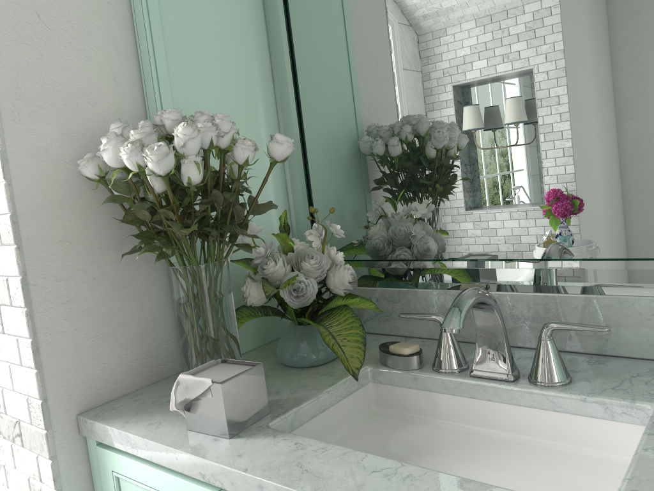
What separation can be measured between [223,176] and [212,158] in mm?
267

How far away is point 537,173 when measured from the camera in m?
1.28

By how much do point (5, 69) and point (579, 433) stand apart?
1352 millimetres

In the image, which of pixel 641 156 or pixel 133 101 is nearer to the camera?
pixel 641 156

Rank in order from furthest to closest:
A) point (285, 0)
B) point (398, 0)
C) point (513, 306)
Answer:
point (285, 0) → point (398, 0) → point (513, 306)

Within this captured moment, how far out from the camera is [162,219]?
1105mm

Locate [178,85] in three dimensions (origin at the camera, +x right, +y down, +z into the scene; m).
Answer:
(-0.38, -0.35, 1.44)

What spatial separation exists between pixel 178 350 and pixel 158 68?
72cm

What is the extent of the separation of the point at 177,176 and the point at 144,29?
48 centimetres

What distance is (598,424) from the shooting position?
3.40ft

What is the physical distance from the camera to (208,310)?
47.6 inches

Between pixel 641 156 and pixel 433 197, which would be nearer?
pixel 641 156

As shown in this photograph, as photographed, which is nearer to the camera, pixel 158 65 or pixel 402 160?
pixel 158 65

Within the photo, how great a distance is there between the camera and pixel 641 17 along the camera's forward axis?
111 centimetres

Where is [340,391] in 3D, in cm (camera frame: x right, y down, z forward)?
(3, 38, 126)

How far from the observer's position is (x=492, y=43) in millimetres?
1298

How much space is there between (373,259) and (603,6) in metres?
0.82

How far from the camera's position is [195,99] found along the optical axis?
4.87 feet

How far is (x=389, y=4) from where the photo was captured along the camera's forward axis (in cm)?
145

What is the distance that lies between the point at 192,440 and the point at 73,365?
0.38 m

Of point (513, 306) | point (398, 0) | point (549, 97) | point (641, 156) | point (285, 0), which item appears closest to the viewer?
point (641, 156)

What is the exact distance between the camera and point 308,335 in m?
1.39

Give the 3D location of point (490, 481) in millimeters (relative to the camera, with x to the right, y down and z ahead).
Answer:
(288, 458, 999)
